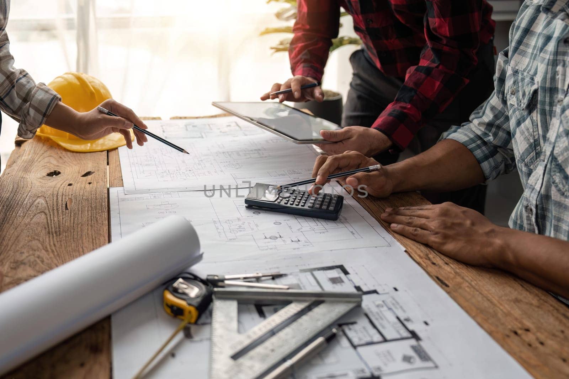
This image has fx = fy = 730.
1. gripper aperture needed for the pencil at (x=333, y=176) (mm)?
6 mm
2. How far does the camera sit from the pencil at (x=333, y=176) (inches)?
48.0 in
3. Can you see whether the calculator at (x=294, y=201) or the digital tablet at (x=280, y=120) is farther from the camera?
the digital tablet
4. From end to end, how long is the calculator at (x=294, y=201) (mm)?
151 mm
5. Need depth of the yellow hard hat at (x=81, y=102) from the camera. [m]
1.420 m
